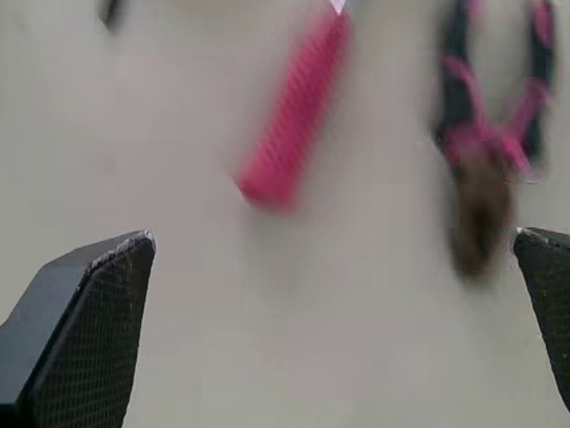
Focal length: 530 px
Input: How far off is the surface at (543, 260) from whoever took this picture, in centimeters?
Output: About 9.2 cm
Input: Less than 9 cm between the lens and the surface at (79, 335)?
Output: Yes
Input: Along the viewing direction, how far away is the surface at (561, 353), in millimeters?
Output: About 88 mm
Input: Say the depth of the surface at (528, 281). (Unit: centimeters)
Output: About 9.9 cm
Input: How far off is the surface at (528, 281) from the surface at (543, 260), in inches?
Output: About 0.3 in
